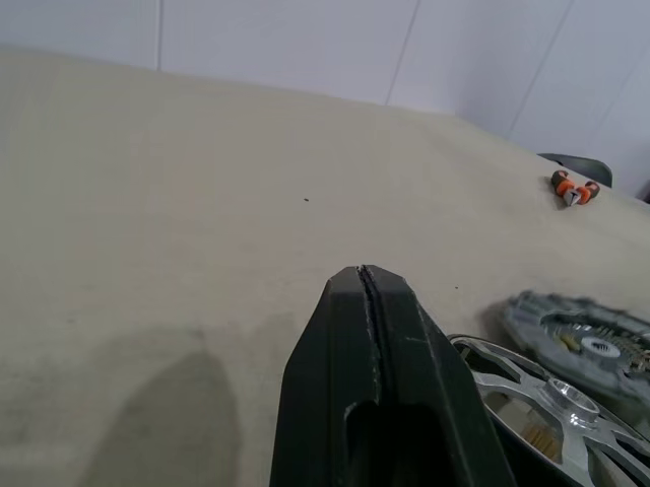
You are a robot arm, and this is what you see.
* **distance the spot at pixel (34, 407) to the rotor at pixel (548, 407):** 150 mm
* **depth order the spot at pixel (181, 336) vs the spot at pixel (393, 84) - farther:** the spot at pixel (393, 84)
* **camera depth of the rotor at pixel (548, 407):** 121 mm
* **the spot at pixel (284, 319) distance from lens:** 162 mm
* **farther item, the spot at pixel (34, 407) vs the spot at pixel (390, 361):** the spot at pixel (34, 407)
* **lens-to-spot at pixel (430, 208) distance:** 311 mm
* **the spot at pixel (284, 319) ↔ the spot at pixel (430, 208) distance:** 189 mm
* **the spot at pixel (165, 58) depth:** 503 mm
